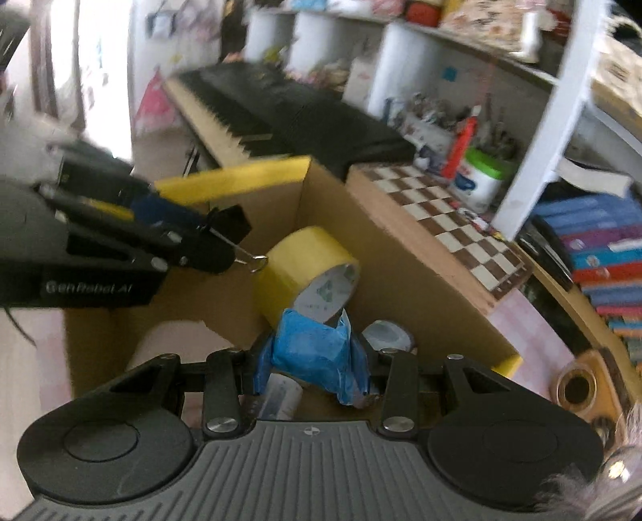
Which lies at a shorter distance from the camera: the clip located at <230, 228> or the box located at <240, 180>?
the clip
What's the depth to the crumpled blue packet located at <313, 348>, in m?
0.129 metres
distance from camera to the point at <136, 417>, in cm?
5.3 centimetres
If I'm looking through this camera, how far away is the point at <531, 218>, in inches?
14.7 inches
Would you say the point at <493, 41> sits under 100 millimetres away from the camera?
no
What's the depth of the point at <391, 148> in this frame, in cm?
48.7 centimetres
